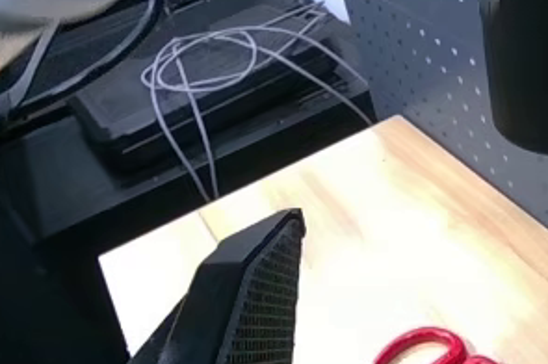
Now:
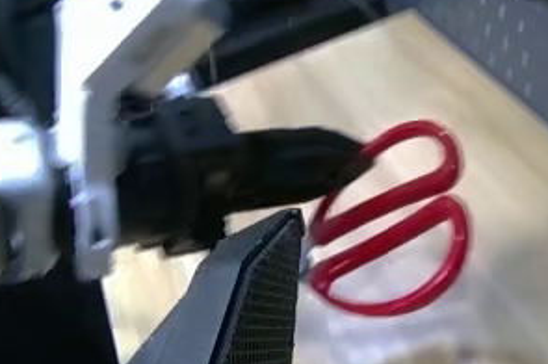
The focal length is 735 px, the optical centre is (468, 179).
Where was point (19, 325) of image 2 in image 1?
out of view
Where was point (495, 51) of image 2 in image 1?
[477, 152]
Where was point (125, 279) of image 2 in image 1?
out of view
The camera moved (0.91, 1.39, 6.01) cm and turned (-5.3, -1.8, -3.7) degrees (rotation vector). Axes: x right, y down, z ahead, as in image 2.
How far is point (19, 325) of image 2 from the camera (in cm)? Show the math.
Same point in image 1: out of view, so can't triangulate
Depth ≈ 77.6 cm
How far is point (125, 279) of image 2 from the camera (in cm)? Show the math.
Same point in image 1: out of view, so can't triangulate
Depth ≈ 41.6 cm
